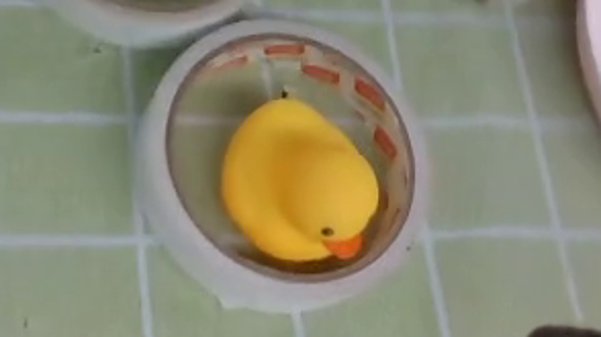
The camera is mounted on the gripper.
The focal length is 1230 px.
Q: Perspective aside, which is smaller, the tape roll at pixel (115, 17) or the yellow toy duck?
A: yellow toy duck
Q: which way does the tape roll need to move to get to the yellow toy duck? left or right?
A: right
Q: To get the yellow toy duck onto the tape roll, is the required image direction down or up?
A: up
